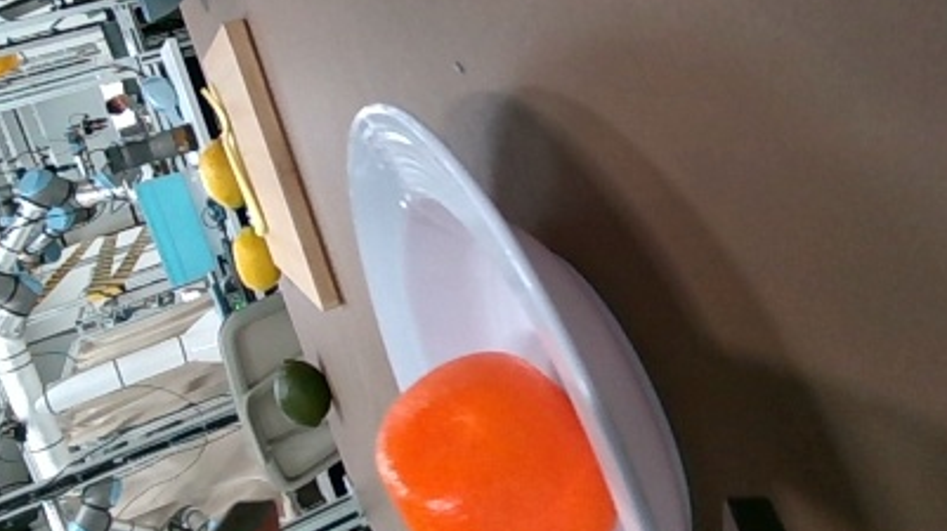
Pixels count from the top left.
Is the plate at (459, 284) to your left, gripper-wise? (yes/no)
Yes

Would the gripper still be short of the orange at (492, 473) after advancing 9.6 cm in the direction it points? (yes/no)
No

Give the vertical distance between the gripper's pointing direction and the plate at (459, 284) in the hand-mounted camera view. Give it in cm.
Up: 1.1 cm

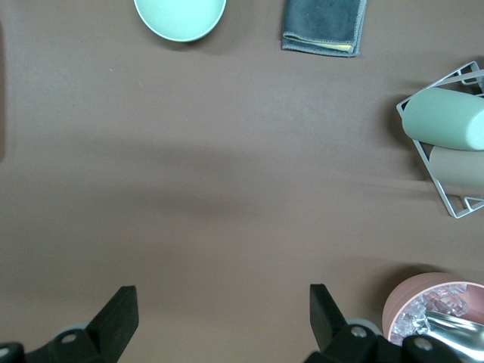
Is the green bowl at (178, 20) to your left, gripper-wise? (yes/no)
Yes

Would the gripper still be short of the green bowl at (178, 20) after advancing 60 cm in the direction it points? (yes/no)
No

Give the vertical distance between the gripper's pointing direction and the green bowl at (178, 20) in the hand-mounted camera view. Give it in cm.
Up: 28.1 cm

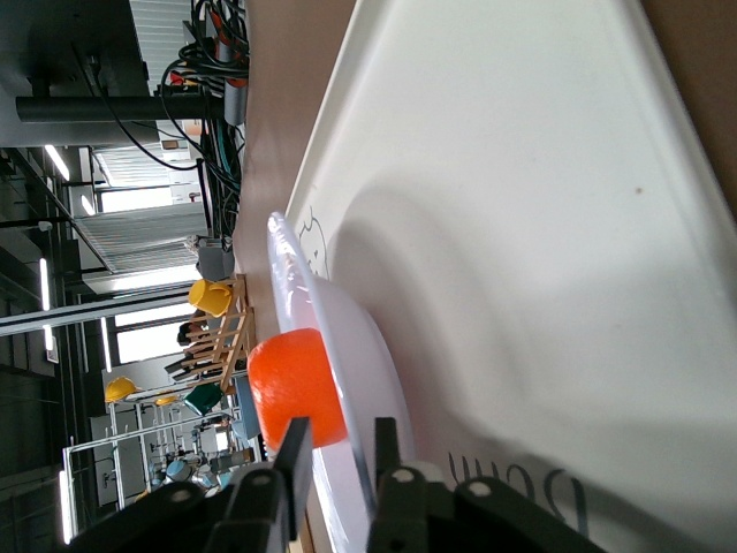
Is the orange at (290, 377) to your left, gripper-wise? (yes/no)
Yes

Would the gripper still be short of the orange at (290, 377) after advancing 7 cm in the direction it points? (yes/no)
No

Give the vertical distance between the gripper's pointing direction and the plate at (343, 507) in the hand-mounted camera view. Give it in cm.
Down: 6.9 cm

